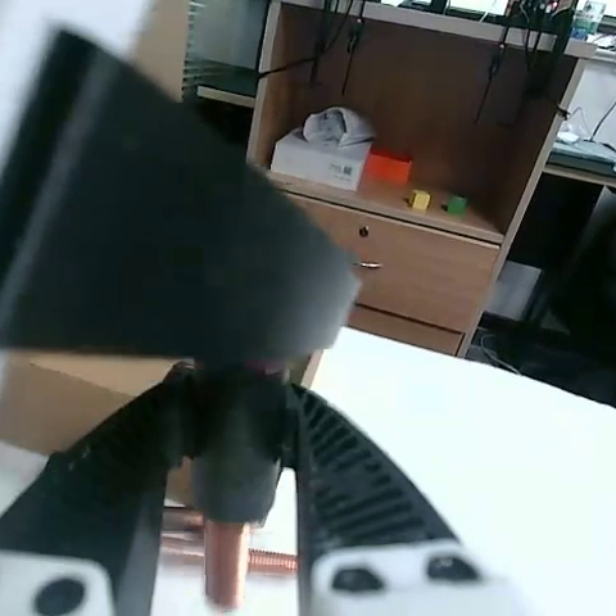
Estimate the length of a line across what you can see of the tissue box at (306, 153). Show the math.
Physical size ≈ 20.9 cm
Endpoints: (275, 147), (363, 166)
Apparent size = √((363 − 275)² + (166 − 147)²) = 90 px
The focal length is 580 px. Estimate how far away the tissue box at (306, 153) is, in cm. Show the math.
Distance from the camera = focal length × physical size ÷ apparent size = 580 × 20.9 ÷ 90 = 134.7 cm
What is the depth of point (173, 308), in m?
0.069
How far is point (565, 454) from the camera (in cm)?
35.7
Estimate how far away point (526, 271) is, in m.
2.198
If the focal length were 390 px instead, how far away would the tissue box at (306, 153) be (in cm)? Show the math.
Distance from the camera = focal length × physical size ÷ apparent size = 390 × 20.9 ÷ 90 = 90.6 cm
